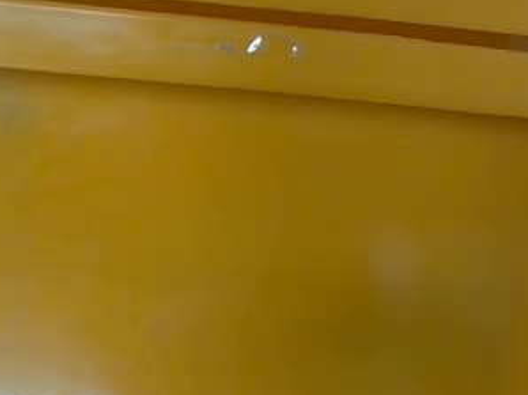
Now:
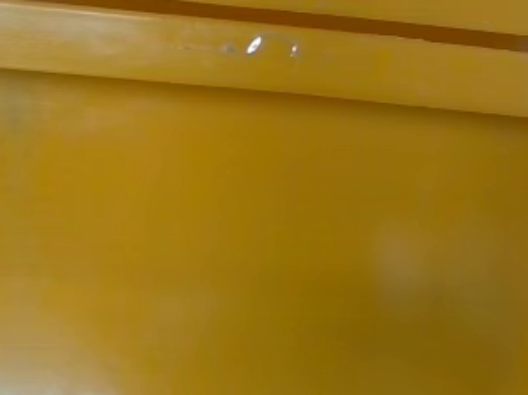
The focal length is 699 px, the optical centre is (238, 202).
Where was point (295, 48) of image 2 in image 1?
[295, 48]
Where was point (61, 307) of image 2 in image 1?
[57, 308]
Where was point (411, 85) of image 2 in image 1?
[412, 86]
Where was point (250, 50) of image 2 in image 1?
[250, 50]
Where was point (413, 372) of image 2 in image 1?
[412, 374]
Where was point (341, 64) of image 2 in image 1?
[340, 64]
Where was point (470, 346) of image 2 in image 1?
[469, 348]
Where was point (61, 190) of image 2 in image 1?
[57, 190]
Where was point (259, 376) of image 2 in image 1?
[257, 378]
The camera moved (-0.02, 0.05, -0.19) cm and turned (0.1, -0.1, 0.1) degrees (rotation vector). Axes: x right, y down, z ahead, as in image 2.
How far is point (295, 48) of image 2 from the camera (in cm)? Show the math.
Match in image 1: (295, 48)
Lens distortion: small
Corrected for the turn = (295, 48) rotated by (-0.1, 0.1, -0.1) degrees = (296, 49)
Parallax in x = 296 - 295 = 1 px, too small to triangulate
Estimated depth ~ 15.7 cm
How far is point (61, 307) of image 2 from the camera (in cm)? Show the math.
Match in image 1: (57, 308)
Lens distortion: small
Corrected for the turn = (57, 308) rotated by (-0.1, 0.1, -0.1) degrees = (58, 310)
Parallax in x = 58 - 61 = -3 px, too small to triangulate
Estimated depth ~ 24.4 cm
